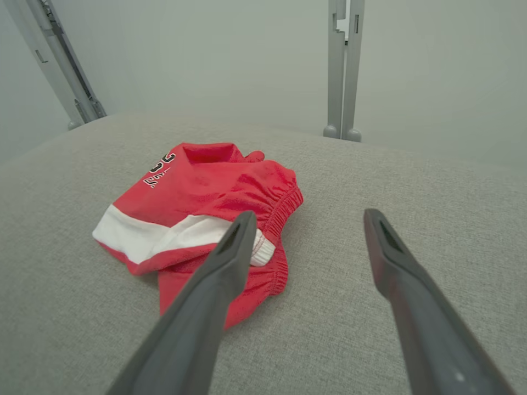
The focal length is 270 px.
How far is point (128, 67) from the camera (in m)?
0.93
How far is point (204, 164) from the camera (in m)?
0.28
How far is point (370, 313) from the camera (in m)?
0.21
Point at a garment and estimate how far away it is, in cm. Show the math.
Pixel: (181, 195)
Edges: (159, 279), (285, 168)
Size in the image = sqrt((285 - 159)^2 + (279 - 168)^2) = 168 px
Real size ≈ 13.6 cm
Depth = focal length * real size / size in the image = 270 * 13.6 / 168 = 21.9 cm
